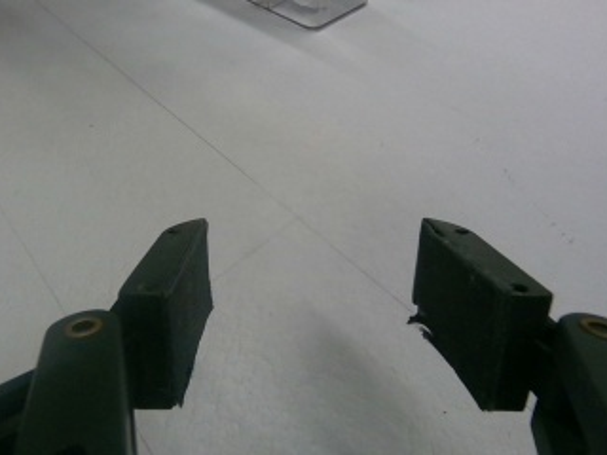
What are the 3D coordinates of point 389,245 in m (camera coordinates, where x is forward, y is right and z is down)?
(0.167, 0.034, 0.007)

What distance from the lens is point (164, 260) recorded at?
0.08 metres

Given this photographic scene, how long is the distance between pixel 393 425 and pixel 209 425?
2.21 inches

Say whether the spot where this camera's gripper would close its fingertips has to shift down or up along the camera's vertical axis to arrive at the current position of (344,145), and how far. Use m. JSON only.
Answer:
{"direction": "up", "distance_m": 0.048}

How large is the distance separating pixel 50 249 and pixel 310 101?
0.14 meters

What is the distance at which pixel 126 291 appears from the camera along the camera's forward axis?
0.228 feet

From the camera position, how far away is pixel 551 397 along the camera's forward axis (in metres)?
0.07

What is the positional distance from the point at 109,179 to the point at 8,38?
16.6cm

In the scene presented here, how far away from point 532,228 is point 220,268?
0.417 ft

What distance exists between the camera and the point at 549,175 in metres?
0.19

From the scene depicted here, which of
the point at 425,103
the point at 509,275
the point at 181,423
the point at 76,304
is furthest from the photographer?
the point at 425,103

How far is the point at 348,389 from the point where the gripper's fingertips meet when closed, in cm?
4.9

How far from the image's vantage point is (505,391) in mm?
76

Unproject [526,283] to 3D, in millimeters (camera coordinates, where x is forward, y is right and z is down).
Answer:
(74, 39, 10)

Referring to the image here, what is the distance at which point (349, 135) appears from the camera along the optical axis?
0.675ft

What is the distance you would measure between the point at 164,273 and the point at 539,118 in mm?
213

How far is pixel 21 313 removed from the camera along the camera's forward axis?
5.61 inches

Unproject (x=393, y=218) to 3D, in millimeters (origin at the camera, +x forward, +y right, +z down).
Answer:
(175, 37, -4)

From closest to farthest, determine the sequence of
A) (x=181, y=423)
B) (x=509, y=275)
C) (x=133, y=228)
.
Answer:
(x=509, y=275) < (x=181, y=423) < (x=133, y=228)

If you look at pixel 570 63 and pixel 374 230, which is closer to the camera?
pixel 374 230

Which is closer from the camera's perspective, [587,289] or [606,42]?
[587,289]

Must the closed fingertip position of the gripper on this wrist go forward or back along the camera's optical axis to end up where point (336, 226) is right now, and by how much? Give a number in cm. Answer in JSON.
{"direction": "forward", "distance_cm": 5.9}

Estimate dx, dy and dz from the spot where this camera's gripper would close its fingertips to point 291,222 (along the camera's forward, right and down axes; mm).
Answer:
(59, -7, -10)

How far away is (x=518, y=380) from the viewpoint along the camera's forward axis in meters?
0.07

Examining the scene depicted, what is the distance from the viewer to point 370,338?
0.14 metres

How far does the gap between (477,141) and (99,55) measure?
0.22 metres

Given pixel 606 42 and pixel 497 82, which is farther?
pixel 606 42
